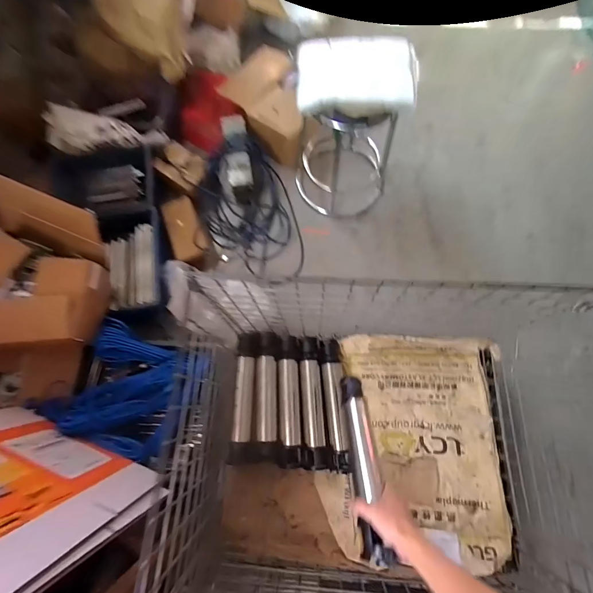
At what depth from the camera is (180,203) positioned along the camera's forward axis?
1300 millimetres

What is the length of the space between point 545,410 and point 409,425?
13.64 inches

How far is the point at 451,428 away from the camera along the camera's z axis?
0.949 metres

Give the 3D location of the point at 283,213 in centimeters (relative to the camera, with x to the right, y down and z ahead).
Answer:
(-5.7, -35.0, 136.3)

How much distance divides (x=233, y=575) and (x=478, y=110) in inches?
83.44

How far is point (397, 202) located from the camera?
1407 millimetres

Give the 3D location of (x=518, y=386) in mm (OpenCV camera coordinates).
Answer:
(567, 231, 825)

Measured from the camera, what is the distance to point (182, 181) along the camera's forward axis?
132.4cm

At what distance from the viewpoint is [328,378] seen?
3.130 feet

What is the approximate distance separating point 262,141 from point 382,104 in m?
0.678

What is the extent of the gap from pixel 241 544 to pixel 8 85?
2.081 m

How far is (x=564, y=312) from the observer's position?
66.0 cm

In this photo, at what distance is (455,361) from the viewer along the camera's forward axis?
0.998 m

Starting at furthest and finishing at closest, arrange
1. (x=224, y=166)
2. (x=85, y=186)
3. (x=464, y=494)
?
(x=85, y=186) > (x=224, y=166) > (x=464, y=494)

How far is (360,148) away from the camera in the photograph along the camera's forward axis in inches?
53.33

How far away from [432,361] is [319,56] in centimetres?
101.1

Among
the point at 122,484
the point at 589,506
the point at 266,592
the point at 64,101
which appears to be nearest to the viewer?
the point at 589,506

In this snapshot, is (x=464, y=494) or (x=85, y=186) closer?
(x=464, y=494)

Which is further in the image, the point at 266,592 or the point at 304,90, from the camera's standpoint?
the point at 304,90

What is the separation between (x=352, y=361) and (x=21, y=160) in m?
1.911

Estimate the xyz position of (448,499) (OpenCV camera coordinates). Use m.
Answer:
(0.420, 0.559, 0.889)

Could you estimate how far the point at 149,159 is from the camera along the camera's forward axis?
4.410 feet

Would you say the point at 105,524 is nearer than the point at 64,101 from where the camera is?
Yes
